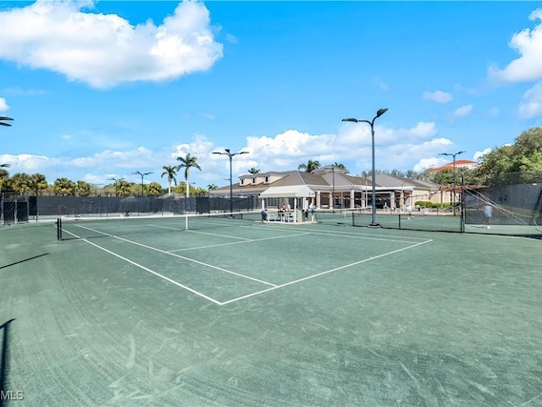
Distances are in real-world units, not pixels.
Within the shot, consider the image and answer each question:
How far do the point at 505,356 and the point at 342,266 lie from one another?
6040mm

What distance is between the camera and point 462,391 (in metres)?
3.68

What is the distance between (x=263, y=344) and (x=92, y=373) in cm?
233

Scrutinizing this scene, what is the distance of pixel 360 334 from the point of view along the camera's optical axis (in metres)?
5.18

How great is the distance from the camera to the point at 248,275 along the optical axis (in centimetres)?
915

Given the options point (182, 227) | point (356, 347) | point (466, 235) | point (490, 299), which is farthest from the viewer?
point (182, 227)

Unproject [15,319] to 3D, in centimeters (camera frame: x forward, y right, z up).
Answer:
(583, -485, -221)

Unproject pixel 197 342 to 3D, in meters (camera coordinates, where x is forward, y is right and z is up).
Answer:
(4.85, -1.14, -2.17)

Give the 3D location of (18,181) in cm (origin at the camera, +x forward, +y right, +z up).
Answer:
(6897, -5668, 487)

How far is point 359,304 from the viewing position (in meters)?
6.61

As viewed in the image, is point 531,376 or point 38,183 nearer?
point 531,376

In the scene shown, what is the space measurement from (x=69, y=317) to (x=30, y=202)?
3910 centimetres

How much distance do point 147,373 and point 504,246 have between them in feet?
53.8

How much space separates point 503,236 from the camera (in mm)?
18420

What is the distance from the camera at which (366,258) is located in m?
11.8

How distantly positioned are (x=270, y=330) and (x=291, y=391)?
5.55 ft

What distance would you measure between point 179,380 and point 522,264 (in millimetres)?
11660

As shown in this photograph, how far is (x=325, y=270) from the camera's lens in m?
9.89

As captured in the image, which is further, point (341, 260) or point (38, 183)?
point (38, 183)

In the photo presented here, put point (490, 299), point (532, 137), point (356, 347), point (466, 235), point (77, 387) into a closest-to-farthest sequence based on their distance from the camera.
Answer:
point (77, 387) < point (356, 347) < point (490, 299) < point (466, 235) < point (532, 137)

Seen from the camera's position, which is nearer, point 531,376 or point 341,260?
point 531,376

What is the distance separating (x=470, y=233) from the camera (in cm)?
2004

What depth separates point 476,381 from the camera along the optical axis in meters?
3.88
